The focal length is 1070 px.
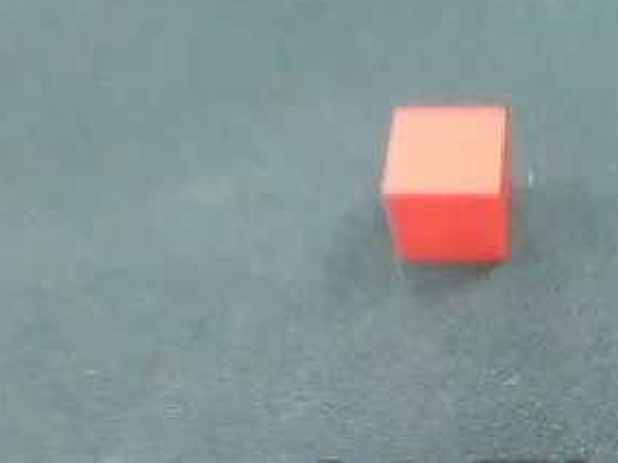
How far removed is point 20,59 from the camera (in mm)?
445

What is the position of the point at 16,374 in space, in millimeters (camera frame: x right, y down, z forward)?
(-88, 44, 345)

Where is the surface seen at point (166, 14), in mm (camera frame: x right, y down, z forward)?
(-56, -88, 448)

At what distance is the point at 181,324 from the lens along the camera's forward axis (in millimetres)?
345

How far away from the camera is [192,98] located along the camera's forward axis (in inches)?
16.23

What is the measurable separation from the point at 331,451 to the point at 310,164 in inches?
4.46

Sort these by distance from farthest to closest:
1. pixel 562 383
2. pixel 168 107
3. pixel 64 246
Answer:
pixel 168 107, pixel 64 246, pixel 562 383

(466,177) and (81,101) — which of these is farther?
(81,101)

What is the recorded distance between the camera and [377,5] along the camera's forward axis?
430 millimetres

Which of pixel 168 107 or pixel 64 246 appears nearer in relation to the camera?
pixel 64 246

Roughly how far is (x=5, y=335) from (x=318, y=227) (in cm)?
10.4

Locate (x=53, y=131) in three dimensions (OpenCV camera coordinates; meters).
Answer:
(-0.093, -0.037, 0.414)

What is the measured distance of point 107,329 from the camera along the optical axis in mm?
349

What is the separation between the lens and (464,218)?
321 millimetres

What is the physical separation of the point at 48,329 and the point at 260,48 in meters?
0.139

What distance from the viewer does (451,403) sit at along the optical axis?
309 millimetres

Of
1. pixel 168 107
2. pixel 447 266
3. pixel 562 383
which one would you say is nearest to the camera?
pixel 562 383

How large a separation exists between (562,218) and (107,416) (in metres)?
0.154

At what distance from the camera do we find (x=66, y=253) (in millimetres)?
374

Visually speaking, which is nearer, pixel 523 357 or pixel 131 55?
pixel 523 357

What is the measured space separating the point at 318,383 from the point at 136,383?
5.6 centimetres

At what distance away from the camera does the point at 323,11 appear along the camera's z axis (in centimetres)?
43.2

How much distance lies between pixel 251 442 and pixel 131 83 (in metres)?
0.168
